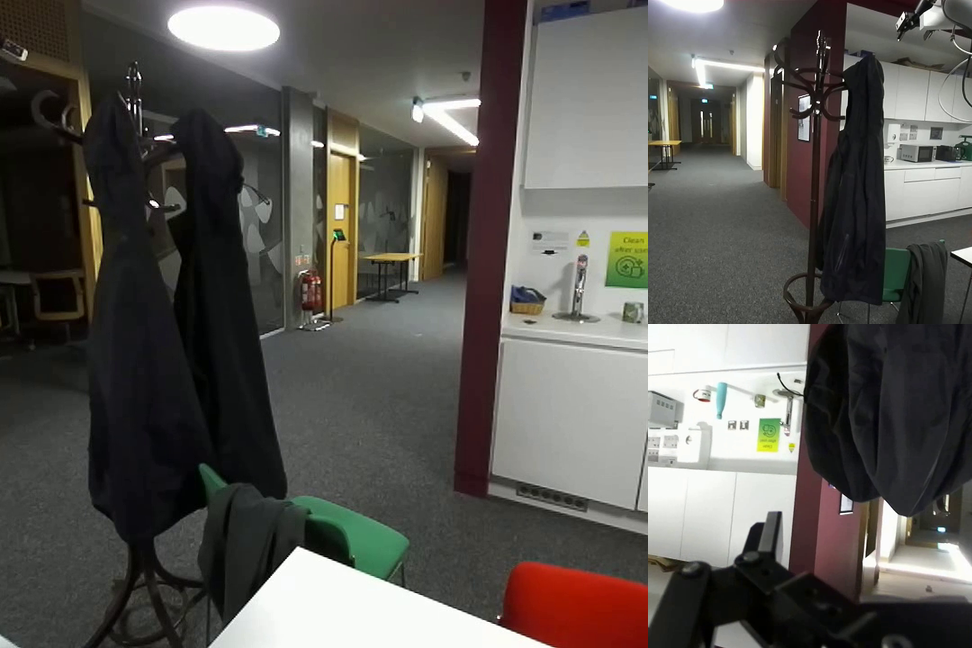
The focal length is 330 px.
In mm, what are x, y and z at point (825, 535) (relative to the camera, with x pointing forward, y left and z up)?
(2102, -103, -318)

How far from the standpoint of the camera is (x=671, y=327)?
2.449 metres

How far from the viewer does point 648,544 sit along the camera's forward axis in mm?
2712

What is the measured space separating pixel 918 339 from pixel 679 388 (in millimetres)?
2699

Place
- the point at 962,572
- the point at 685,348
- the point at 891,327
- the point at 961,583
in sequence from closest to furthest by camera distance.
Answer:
the point at 891,327
the point at 685,348
the point at 961,583
the point at 962,572

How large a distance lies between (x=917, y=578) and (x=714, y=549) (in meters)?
3.846

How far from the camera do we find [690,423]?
299.5cm

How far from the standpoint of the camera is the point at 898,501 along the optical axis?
1.144 ft

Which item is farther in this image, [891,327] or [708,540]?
[708,540]

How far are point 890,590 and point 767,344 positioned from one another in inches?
144.33

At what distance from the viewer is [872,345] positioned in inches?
14.38

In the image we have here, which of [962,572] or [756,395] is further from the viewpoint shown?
[962,572]

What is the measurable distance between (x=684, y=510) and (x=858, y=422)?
2.514m

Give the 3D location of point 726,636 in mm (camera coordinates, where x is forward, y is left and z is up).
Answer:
(2248, 576, -1037)

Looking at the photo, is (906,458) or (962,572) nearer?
(906,458)

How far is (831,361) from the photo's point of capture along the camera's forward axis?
1.858ft

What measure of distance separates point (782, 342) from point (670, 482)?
1.455 m

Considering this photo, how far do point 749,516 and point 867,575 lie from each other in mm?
2145

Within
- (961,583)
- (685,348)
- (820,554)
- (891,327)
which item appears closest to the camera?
(891,327)

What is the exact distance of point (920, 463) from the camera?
0.320m

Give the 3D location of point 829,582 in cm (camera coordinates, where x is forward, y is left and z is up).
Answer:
(226.7, -13.0, -66.7)

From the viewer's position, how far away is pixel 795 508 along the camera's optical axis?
198.2 cm

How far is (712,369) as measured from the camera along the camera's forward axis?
7.482 ft
